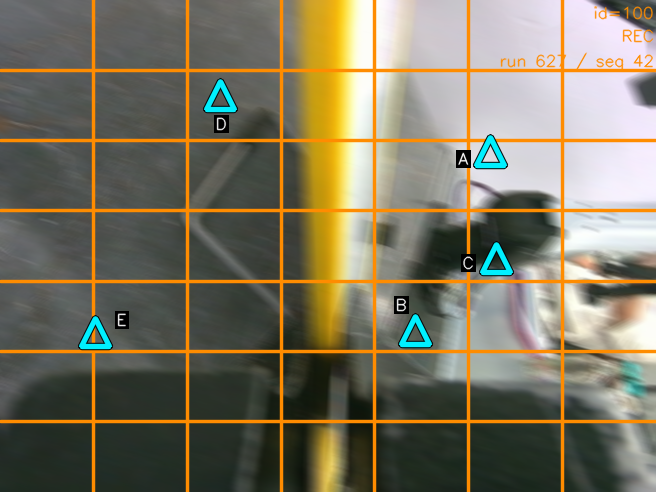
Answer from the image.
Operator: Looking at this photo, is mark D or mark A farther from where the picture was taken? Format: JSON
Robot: {"value": "mark A"}
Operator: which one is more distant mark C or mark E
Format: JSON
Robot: {"value": "mark C"}
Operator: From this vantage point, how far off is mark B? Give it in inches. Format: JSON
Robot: {"value_in": 18.1}
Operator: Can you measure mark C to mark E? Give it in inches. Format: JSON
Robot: {"value_in": 18.3}
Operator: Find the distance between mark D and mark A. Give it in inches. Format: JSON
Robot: {"value_in": 24.1}
